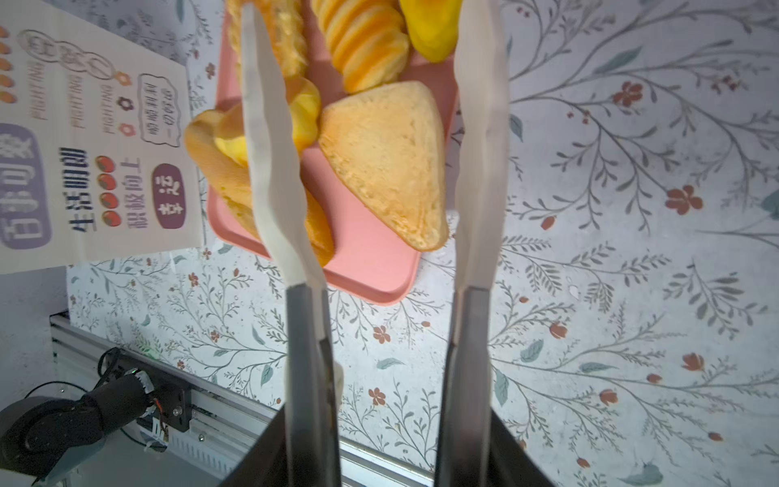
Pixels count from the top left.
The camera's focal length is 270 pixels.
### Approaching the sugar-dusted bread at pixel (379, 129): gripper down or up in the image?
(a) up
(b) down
a

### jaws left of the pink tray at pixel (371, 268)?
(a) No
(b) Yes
a

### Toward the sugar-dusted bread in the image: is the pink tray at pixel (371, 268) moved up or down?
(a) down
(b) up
b

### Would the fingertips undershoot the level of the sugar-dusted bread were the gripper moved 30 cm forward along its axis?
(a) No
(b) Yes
a

